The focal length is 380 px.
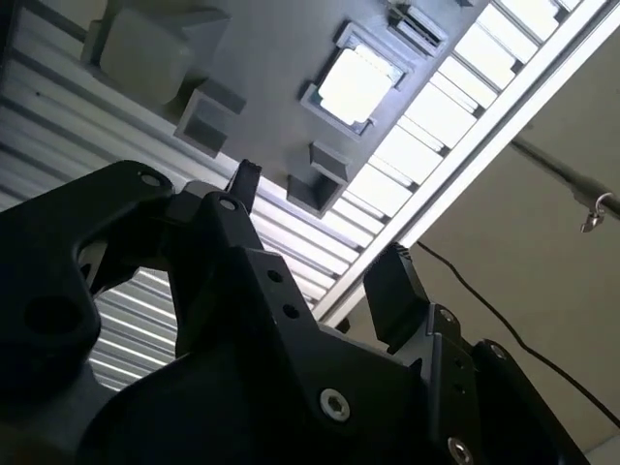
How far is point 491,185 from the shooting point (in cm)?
126.3

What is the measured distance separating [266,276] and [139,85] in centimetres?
11.7

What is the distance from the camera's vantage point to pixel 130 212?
0.288 feet

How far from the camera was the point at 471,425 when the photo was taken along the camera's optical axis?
7.4cm

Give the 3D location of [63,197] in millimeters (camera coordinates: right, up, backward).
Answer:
(-52, 7, -80)

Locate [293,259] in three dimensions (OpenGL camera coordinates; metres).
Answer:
(-0.016, -0.027, -0.379)

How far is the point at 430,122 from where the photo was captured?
0.311m

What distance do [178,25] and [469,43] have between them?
0.710ft

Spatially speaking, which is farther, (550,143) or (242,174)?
(550,143)

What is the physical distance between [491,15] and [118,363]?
0.513 meters

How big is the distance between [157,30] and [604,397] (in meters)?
2.512

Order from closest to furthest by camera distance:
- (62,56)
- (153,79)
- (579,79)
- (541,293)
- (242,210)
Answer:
(242,210) < (153,79) < (62,56) < (579,79) < (541,293)

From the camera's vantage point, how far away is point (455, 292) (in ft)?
4.930

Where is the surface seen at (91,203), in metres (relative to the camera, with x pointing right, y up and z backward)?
(-0.047, 0.006, -0.082)

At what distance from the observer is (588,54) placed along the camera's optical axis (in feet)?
0.932

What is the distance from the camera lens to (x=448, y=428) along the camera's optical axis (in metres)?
0.069

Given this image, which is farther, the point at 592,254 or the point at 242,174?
the point at 592,254

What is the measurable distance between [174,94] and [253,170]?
62 mm

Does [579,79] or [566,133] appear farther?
[566,133]

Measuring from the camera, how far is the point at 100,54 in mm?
247

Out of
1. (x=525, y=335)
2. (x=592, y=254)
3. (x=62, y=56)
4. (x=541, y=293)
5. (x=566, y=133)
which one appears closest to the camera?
(x=62, y=56)

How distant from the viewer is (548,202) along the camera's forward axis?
51.21 inches

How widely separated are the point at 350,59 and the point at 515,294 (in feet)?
5.010
